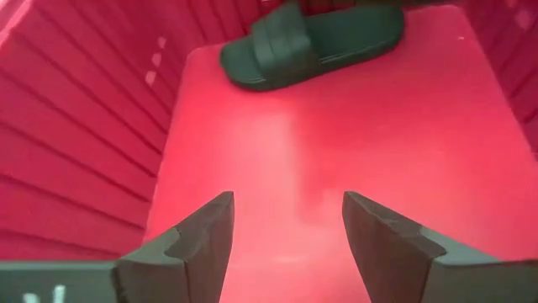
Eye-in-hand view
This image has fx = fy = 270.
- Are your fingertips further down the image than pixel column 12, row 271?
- Nope.
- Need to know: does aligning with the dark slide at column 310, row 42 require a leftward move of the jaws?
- nope
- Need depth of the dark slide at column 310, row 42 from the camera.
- 28.8 centimetres from the camera.
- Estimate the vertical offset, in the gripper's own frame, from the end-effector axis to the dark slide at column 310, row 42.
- Should be 6.4 centimetres up.
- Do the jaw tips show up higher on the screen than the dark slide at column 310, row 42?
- Nope.
